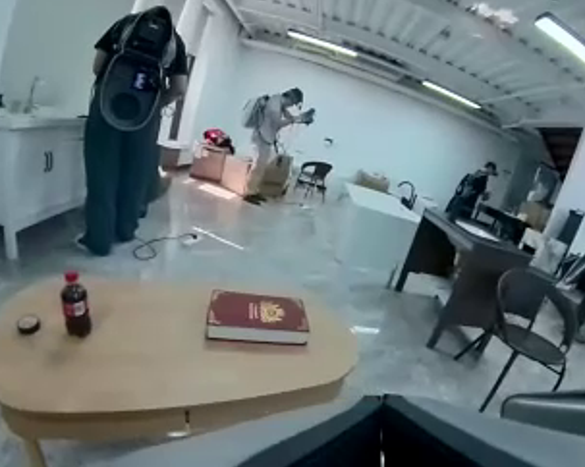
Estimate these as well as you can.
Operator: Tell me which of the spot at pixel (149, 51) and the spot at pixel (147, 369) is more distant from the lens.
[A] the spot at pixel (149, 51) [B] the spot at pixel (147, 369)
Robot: [A]
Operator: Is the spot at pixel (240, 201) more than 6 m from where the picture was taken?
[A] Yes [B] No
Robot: [B]
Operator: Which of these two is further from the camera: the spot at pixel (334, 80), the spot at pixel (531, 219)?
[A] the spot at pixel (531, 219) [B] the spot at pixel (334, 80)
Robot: [B]
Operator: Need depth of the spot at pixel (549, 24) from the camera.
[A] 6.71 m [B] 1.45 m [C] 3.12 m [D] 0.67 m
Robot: [B]
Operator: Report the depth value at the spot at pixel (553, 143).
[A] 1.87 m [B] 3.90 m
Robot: [B]
